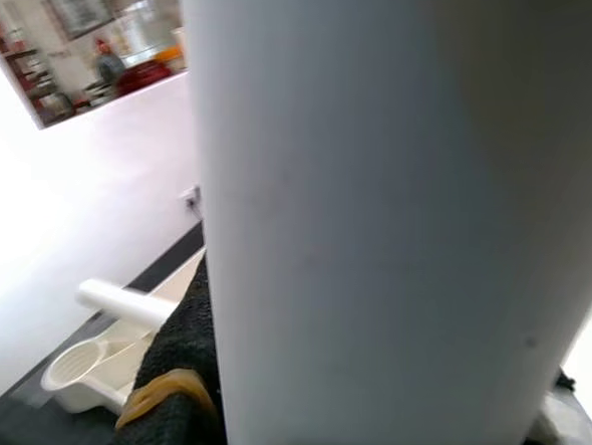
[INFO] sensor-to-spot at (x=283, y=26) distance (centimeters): 4.7
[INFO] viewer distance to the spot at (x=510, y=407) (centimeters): 6.4
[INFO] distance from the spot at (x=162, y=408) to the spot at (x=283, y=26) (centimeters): 5.7
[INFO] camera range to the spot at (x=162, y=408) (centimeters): 6.2
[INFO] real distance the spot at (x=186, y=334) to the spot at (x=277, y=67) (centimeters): 4.8
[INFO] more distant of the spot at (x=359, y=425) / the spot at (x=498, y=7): spot at (x=359, y=425)
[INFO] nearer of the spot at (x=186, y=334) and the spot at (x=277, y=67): spot at (x=277, y=67)
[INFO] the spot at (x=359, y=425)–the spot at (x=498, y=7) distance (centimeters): 5.7
